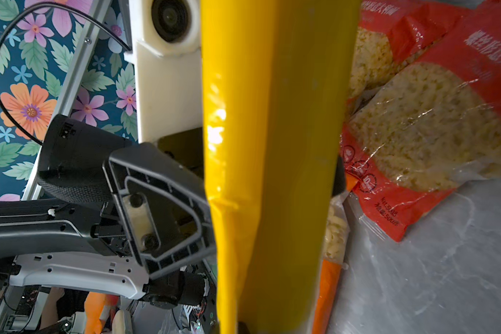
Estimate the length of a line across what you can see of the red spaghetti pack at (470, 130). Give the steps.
Physical span ≈ 14.3 cm
Edges: (427, 50), (495, 177)
Apparent span = √((495 - 427)² + (177 - 50)²) = 144 px
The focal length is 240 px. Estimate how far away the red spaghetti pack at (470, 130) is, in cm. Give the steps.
Distance = focal length · physical span / apparent span = 240 · 14.3 / 144 = 23.8 cm
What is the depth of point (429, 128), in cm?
25.0
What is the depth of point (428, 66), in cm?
26.1
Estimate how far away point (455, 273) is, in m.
0.231
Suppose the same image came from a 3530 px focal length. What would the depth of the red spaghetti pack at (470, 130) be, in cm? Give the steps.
Distance = focal length · physical span / apparent span = 3530 · 14.3 / 144 = 350.5 cm
